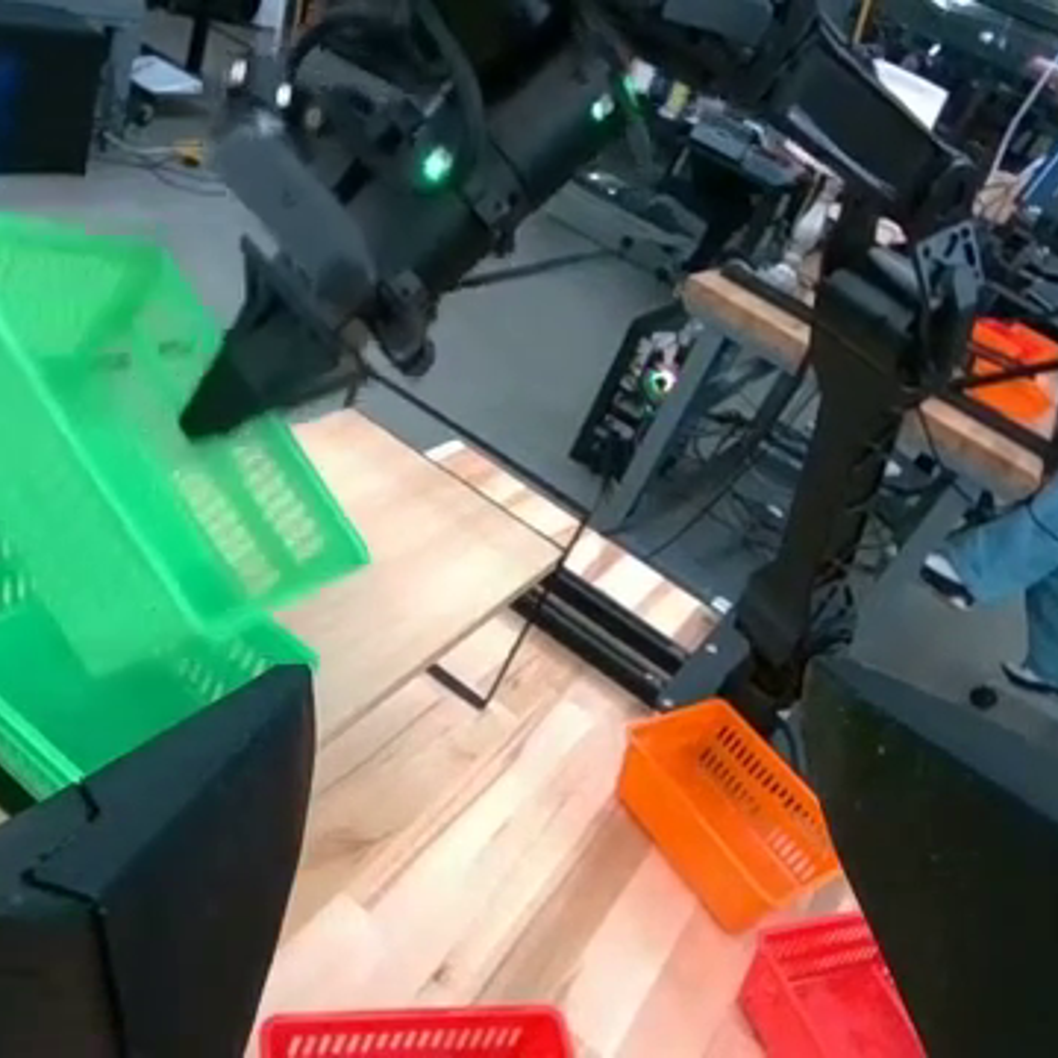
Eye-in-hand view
Which is nearer to us in this shot, the orange basket at (674,794) or the green basket at (189,527)?
Answer:
the green basket
Is the breadth of the orange basket at (674,794) smaller than 10 inches?
Answer:
yes
Determine the distance from the orange basket at (674,794) to the green basket at (189,527).
Answer:
16.4 inches
